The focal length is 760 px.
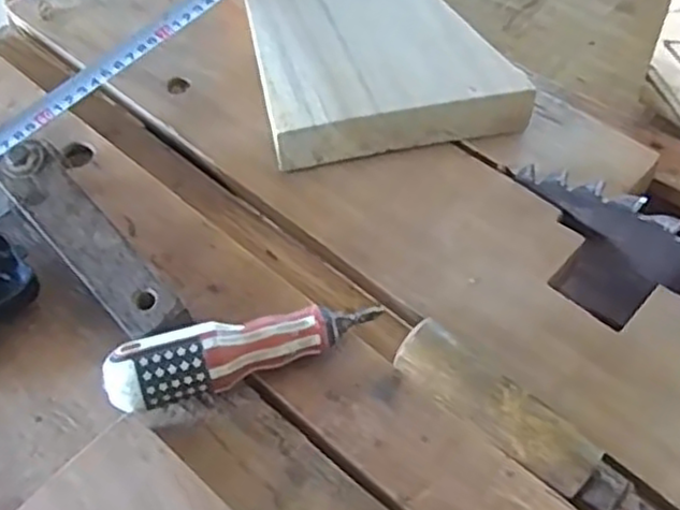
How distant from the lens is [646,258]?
1.412 feet

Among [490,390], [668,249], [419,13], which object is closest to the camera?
[490,390]

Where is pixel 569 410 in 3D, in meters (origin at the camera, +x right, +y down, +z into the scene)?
(0.115, 0.078, 0.380)

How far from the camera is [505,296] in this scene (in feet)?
1.38

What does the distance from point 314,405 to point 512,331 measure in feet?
0.37

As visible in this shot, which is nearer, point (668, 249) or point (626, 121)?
point (668, 249)

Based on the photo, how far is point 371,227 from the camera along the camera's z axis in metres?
0.46

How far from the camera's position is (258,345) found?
1.241 ft

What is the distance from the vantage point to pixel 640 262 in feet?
1.43

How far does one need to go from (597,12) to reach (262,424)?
438mm

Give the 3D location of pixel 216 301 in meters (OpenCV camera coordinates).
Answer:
(-0.069, 0.026, 0.423)

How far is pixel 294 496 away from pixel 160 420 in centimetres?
8.0

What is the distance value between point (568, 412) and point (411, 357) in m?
0.08

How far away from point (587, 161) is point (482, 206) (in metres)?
0.08

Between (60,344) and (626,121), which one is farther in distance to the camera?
(626,121)

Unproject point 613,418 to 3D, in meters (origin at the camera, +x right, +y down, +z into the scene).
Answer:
(0.136, 0.081, 0.377)

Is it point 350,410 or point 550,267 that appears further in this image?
point 550,267

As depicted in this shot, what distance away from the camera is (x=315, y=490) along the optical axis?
0.36m

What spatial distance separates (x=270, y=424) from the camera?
14.96 inches

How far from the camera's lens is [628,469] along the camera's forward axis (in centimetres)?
36.1

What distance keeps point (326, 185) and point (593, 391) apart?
7.84 inches

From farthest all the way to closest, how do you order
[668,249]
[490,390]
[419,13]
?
[419,13], [668,249], [490,390]

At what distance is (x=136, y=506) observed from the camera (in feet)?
1.11
